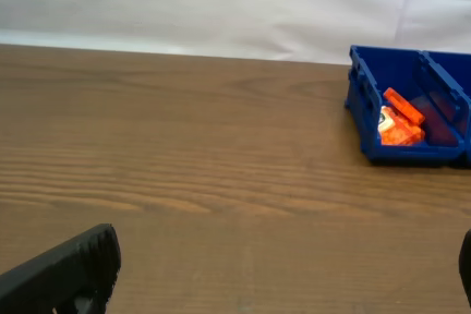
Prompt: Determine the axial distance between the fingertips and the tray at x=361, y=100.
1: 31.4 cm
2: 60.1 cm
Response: 1: 31.4 cm

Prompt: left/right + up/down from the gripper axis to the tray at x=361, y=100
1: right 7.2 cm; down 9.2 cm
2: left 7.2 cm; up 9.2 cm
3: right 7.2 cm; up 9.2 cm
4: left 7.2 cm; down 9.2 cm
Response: 1: right 7.2 cm; down 9.2 cm

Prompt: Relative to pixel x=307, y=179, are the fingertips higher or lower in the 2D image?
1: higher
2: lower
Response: 2: lower

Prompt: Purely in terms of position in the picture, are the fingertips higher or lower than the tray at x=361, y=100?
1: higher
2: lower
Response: 2: lower

